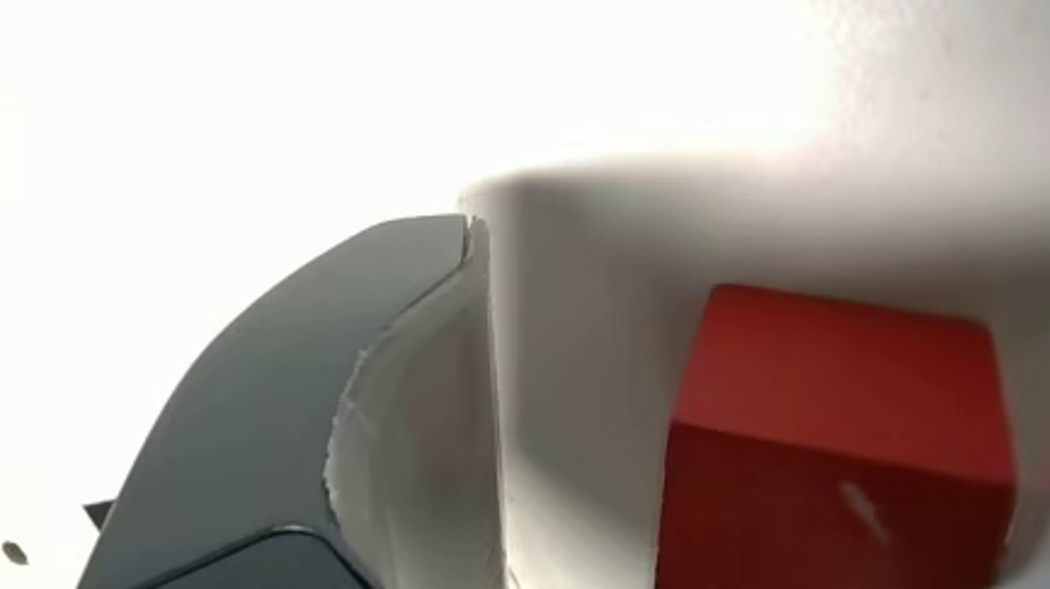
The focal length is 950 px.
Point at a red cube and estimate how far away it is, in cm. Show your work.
Pixel: (837, 471)
Endpoints: (670, 439), (1011, 491)
Size in pixels = sqrt((1011 - 670)**2 + (491 - 439)**2) = 345 px
Physical size ~ 3.9 cm
Distance from the camera = focal length * physical size / size in pixels = 950 * 3.9 / 345 = 10.7 cm
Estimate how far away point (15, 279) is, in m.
0.208
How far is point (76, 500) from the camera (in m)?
0.242
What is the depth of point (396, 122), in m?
0.156
